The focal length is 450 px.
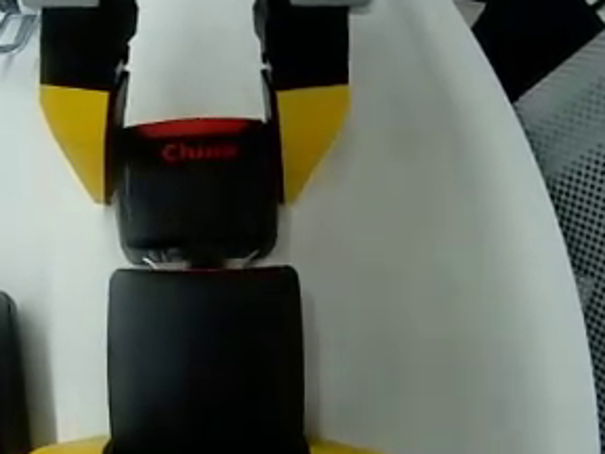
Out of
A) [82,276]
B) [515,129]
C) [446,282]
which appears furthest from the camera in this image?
[515,129]

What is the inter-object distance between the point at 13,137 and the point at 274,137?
0.336 feet

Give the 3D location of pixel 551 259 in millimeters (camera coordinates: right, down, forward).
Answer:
(108, 13, 169)

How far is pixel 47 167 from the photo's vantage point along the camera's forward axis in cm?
14.1

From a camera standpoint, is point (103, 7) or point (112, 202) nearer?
point (103, 7)

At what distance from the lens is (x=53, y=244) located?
13.0 cm

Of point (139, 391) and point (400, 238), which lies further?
point (400, 238)

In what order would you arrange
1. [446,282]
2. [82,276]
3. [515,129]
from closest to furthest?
[82,276], [446,282], [515,129]

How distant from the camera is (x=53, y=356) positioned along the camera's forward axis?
11.6 centimetres

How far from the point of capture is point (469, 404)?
13.7 centimetres

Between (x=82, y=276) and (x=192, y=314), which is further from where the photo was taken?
(x=82, y=276)

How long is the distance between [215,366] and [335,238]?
0.069 metres

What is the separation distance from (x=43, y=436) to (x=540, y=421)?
0.172 m

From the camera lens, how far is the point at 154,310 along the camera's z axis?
0.100 metres

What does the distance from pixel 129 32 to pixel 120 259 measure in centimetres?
7.1

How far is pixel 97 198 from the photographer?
13.5 centimetres

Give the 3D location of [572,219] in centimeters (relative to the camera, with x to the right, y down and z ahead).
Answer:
(13.2, -0.3, 18.6)

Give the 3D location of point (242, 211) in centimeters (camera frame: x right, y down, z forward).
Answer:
(-1.7, -0.5, 12.9)

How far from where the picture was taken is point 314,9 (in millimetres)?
109

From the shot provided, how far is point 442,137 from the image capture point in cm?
18.3

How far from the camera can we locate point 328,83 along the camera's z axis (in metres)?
0.122

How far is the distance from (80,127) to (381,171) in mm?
108

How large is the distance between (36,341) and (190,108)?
0.103m
